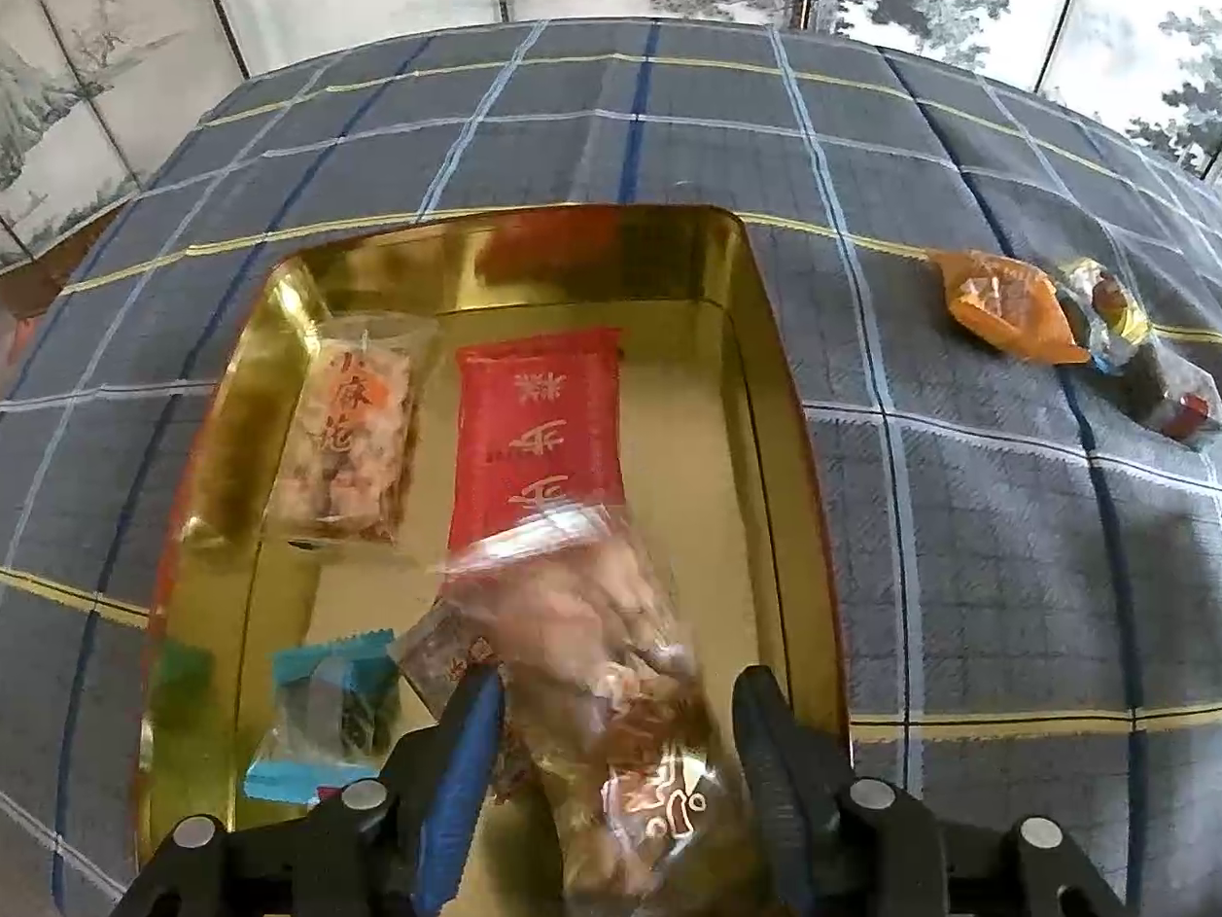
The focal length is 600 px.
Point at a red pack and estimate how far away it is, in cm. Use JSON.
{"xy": [538, 400], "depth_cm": 18.9}
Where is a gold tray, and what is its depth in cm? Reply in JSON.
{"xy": [716, 452], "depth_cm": 19.7}
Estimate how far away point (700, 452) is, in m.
0.20
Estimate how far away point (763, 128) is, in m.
0.29
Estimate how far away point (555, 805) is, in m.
0.12
